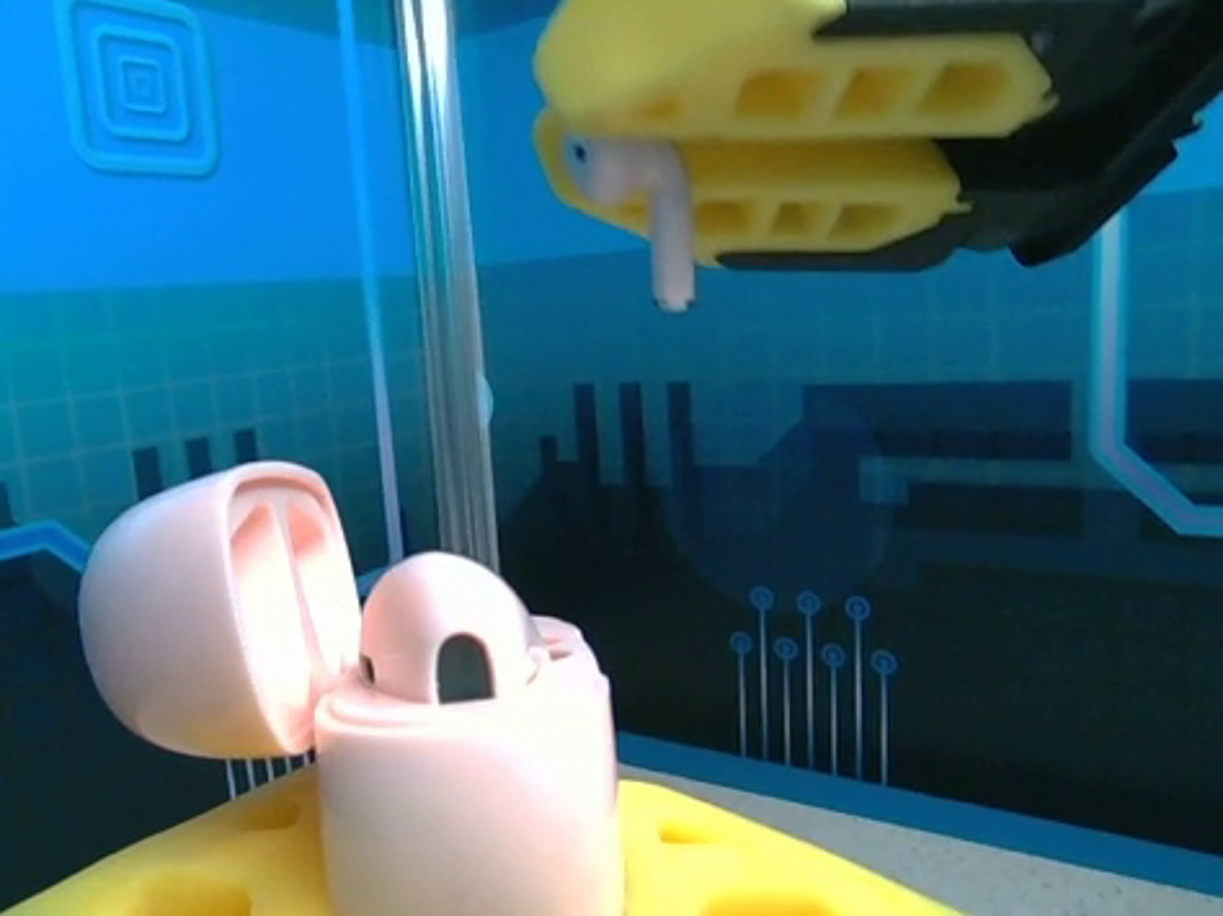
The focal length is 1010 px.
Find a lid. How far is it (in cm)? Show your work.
Location: (220, 599)
Edges: (186, 486), (259, 755)
Apparent span = √((259 − 186)² + (755 − 486)²) = 279 px
True span ≈ 2.0 cm
Depth = focal length × true span ÷ apparent span = 1010 × 2.0 ÷ 279 = 7.2 cm
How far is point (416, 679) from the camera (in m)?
0.06
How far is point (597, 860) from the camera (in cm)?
6.2
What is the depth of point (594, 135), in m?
0.14
